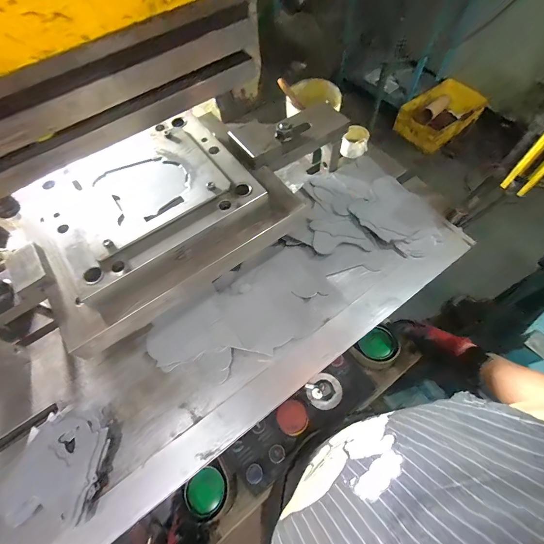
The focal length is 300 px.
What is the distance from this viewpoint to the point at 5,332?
1.916 feet

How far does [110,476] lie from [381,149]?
254.7 centimetres

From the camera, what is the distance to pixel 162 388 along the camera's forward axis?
552 millimetres

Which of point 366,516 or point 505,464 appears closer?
point 505,464

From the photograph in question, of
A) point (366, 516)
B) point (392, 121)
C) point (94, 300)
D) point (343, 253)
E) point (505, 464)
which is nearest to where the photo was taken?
point (505, 464)

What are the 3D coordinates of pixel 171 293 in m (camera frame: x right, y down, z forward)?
(-0.170, 0.036, 0.512)

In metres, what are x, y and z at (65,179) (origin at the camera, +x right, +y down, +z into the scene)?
(-0.363, -0.163, 0.533)

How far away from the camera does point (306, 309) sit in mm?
594

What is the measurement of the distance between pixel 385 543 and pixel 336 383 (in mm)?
427

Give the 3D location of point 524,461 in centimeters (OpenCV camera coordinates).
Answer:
(15.9, 11.9, 19.1)

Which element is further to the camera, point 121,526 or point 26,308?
point 26,308

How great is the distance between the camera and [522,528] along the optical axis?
164mm

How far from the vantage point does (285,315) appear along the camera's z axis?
58.6cm

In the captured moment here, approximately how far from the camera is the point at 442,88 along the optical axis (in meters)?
2.036

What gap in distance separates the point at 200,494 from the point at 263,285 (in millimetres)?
384

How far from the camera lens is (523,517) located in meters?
0.168

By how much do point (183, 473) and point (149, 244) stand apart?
37.8 cm

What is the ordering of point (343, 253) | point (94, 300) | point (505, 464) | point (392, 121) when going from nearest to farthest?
point (505, 464) → point (94, 300) → point (343, 253) → point (392, 121)

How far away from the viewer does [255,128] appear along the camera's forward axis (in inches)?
23.50

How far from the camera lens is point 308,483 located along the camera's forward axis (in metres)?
0.289

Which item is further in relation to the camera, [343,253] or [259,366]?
[343,253]

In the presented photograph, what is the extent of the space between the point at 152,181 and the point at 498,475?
1.823ft

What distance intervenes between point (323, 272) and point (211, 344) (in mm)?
266
